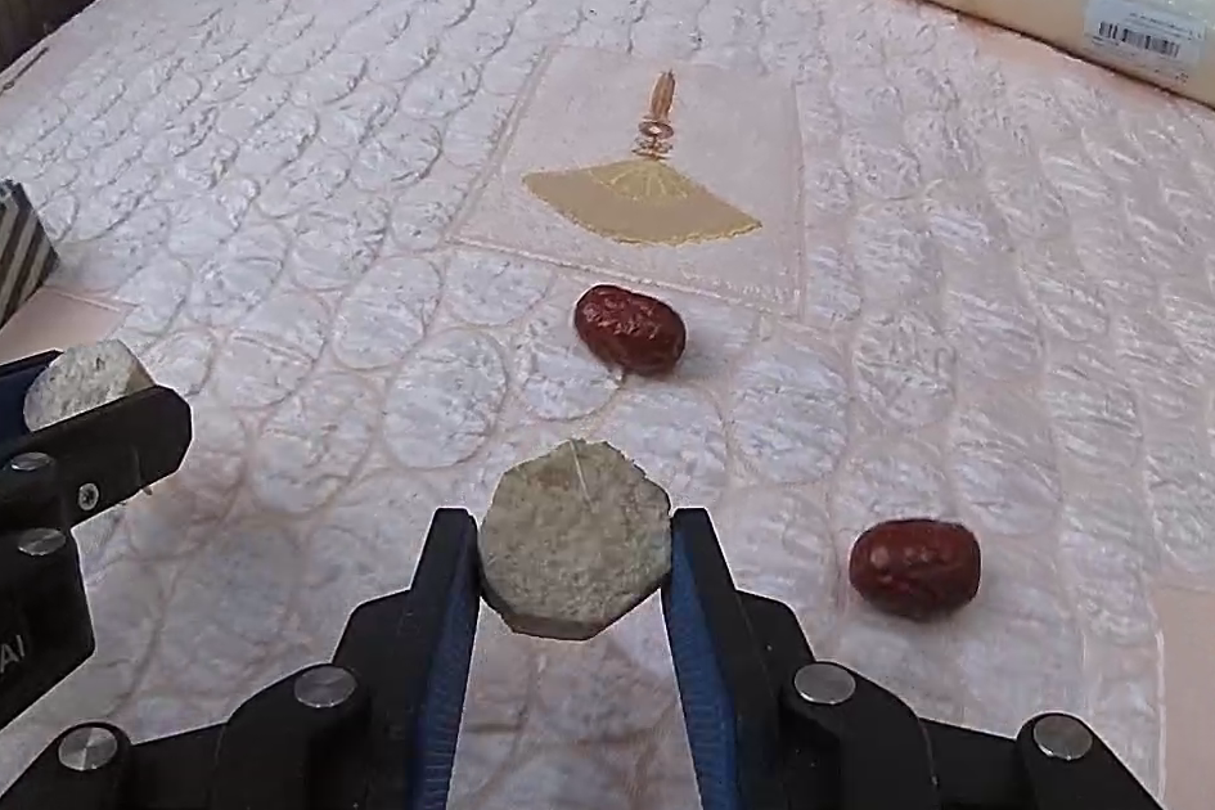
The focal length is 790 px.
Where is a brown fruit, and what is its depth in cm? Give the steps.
Position in the image: (630, 329)
Edges: (574, 311), (685, 348)
Size in pixels = √((685 - 574)² + (348 - 311)²) = 117 px
Physical size ≈ 3.0 cm
Depth = focal length · physical size / size in pixels = 790 · 3.0 / 117 = 20.3 cm
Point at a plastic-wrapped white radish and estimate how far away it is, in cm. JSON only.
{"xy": [1180, 22], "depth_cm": 25.4}
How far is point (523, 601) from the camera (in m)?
0.11
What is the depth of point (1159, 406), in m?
0.17
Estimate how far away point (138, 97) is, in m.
0.34
